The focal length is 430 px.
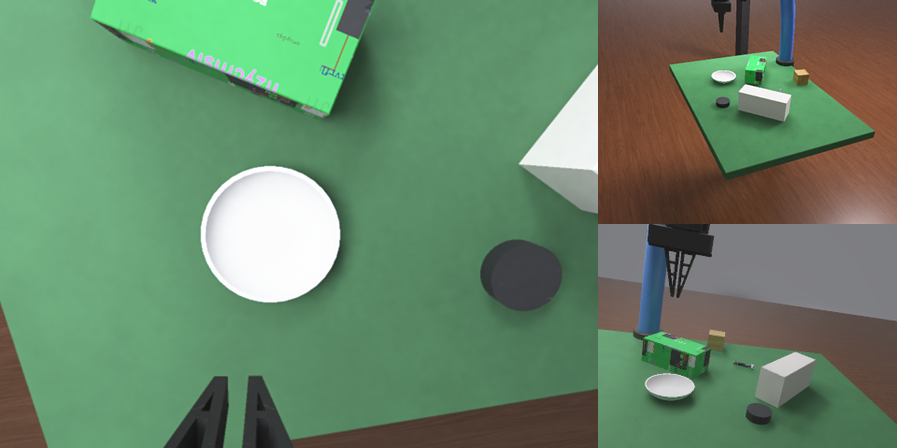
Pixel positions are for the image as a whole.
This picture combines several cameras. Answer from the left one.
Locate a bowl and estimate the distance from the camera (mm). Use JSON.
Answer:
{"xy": [270, 235], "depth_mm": 331}

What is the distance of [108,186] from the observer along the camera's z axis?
0.320m

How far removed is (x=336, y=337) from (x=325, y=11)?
0.240 meters

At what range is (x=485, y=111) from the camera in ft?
1.079

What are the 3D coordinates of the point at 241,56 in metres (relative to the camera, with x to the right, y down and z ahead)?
(-0.034, -0.098, 0.251)

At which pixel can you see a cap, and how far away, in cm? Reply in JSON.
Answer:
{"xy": [520, 274], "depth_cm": 33.5}

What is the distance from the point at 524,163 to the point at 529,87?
0.179 ft

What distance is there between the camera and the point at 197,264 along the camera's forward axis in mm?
336

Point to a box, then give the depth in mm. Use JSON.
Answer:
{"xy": [250, 42], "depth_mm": 250}

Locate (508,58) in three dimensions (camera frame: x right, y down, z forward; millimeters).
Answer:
(148, -119, 323)

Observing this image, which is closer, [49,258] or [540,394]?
[49,258]

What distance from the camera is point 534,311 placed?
361mm

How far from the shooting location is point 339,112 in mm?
322

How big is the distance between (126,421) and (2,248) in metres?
0.176

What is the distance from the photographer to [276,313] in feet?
1.140

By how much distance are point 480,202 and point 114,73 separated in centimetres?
28.9

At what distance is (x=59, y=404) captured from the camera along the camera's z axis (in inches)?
13.79

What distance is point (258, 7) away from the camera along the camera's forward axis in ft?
0.811
